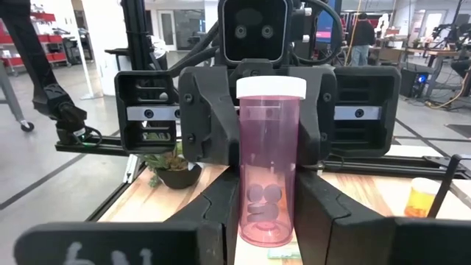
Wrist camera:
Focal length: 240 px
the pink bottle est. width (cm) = 2.1
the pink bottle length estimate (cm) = 5.7
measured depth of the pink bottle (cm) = 8.9
